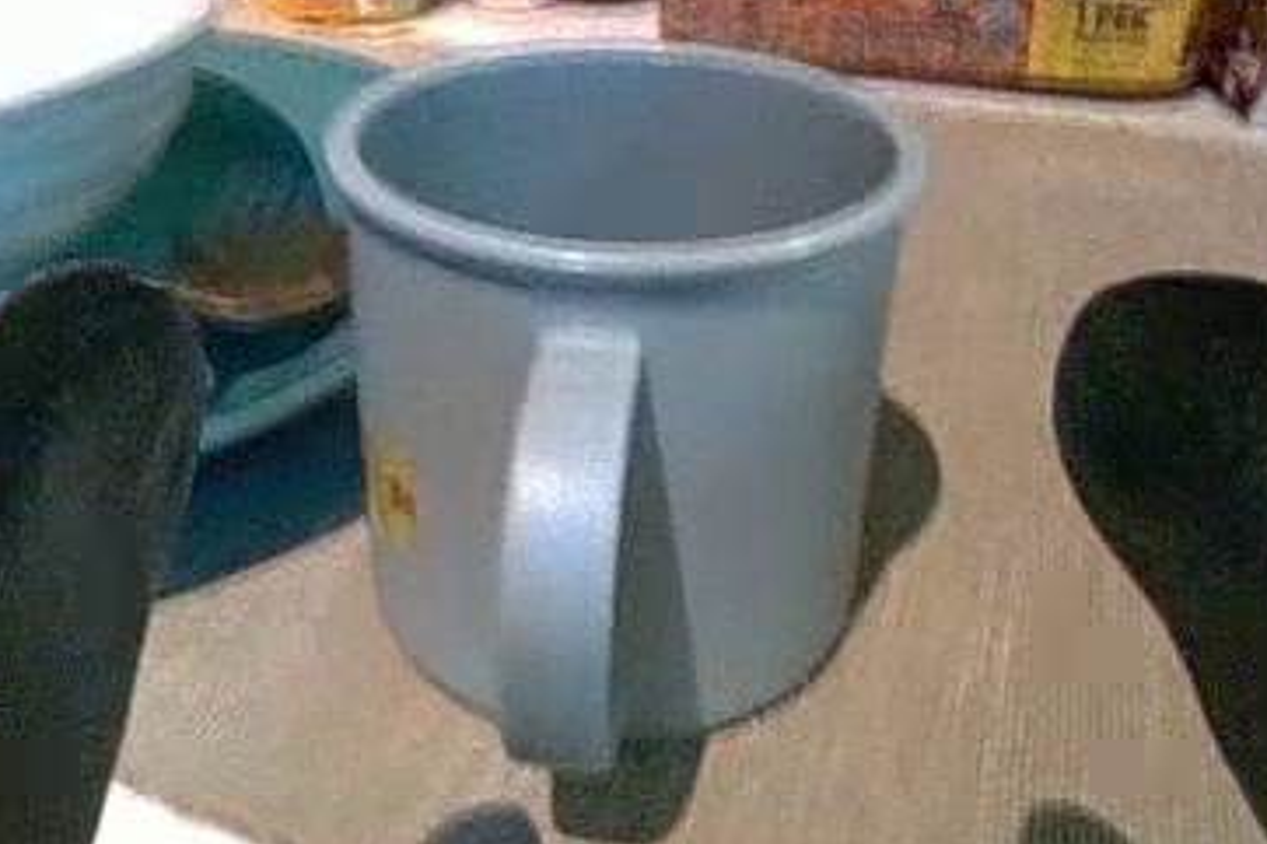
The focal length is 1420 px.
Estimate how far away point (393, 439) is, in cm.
19.0
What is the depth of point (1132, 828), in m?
0.18
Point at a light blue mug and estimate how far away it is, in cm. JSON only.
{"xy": [617, 250], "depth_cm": 16.2}
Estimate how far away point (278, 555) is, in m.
0.23
